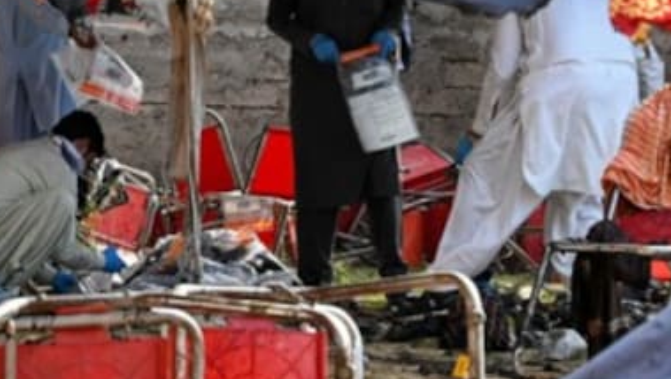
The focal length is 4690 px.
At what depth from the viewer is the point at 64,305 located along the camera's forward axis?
11.1m

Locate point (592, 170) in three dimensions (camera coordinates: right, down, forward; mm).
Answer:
(1106, -80, 20263)

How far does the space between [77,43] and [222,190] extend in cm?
385

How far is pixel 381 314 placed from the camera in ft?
68.4

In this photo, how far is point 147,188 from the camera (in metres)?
23.3

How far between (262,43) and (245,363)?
17.3 meters

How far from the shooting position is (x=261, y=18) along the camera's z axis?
28716mm

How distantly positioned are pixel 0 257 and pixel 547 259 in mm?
2783

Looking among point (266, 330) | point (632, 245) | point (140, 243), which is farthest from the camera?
point (140, 243)

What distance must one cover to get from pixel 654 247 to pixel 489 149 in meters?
4.76

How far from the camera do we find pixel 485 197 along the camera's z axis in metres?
20.6

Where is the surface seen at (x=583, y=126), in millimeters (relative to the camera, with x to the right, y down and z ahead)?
(1078, -273, 20449)

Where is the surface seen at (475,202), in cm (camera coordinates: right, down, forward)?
(61, 6, 2062)

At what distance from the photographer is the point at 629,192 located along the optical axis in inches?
699

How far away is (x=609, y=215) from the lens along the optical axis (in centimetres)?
1757

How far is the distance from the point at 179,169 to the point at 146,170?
15.3 meters

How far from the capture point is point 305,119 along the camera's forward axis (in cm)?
1958

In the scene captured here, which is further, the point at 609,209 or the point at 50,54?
the point at 50,54

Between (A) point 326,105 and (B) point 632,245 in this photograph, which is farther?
(A) point 326,105

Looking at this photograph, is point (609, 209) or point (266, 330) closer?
point (266, 330)

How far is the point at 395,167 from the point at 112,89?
2.72 metres

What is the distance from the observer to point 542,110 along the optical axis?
20.4 meters

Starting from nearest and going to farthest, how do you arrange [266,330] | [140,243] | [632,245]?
[266,330]
[632,245]
[140,243]
